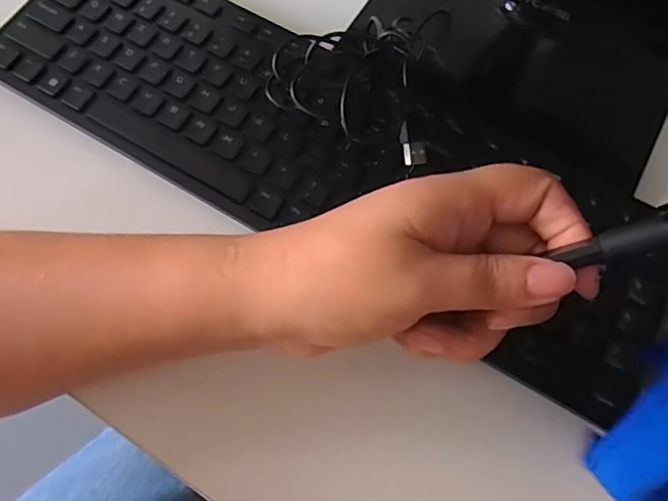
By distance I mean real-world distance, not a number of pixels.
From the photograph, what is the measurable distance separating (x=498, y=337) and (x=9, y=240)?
20.8 cm

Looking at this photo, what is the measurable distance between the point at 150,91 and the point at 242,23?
0.238 feet

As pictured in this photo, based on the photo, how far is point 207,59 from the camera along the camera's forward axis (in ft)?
1.039

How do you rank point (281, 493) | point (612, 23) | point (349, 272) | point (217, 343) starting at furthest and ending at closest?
point (612, 23)
point (281, 493)
point (217, 343)
point (349, 272)

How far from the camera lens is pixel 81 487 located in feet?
1.384

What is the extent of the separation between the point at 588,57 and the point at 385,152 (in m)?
0.231

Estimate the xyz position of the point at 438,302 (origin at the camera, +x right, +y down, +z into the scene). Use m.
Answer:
(0.036, 0.017, 0.189)

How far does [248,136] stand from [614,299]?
0.218 m

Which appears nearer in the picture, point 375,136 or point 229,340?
point 229,340

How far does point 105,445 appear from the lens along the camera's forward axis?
44.2 cm

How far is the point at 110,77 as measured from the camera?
30.7 centimetres

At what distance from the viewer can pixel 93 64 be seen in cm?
30.8

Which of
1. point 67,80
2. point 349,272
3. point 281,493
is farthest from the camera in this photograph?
point 67,80

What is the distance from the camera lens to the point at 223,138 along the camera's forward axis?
301 mm

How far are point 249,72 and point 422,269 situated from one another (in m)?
0.192

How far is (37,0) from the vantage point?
321 mm

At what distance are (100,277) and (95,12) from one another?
0.672ft

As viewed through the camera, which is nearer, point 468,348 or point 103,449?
point 468,348

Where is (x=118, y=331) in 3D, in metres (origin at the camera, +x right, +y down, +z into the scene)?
(-0.085, 0.032, 0.209)

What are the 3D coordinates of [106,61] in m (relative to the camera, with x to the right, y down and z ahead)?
(-0.140, -0.117, 0.311)

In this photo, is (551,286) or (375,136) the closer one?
(551,286)

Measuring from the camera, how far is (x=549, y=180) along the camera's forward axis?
0.204 metres

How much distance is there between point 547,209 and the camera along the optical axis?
20.5 centimetres
